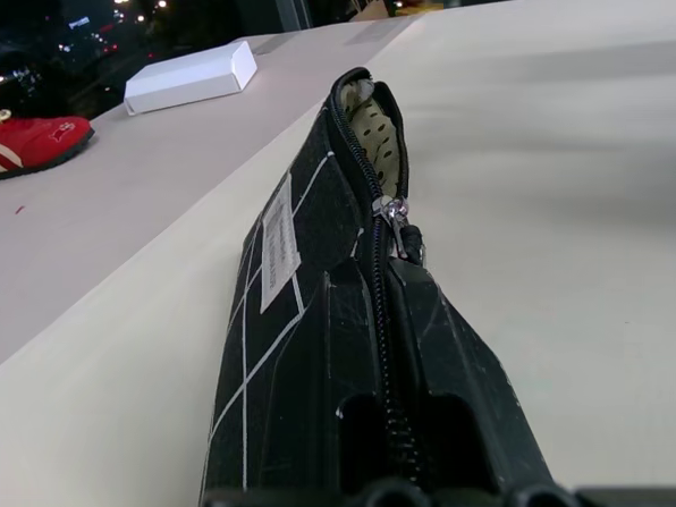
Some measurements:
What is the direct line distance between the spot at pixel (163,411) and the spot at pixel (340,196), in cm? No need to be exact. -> About 13 cm.
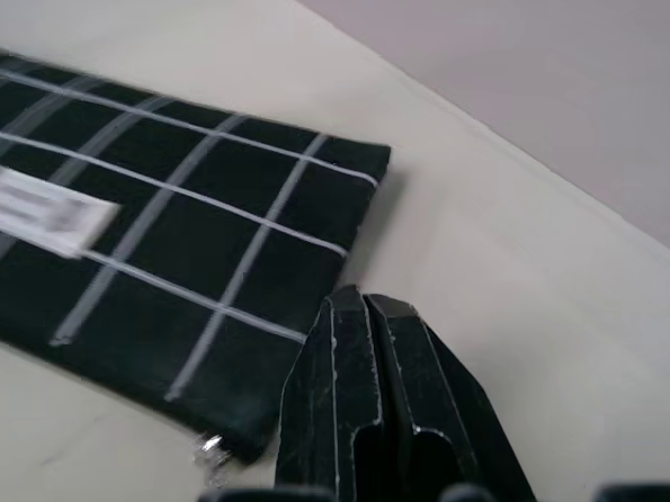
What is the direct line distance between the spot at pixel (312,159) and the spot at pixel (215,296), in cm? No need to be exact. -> About 8 cm.
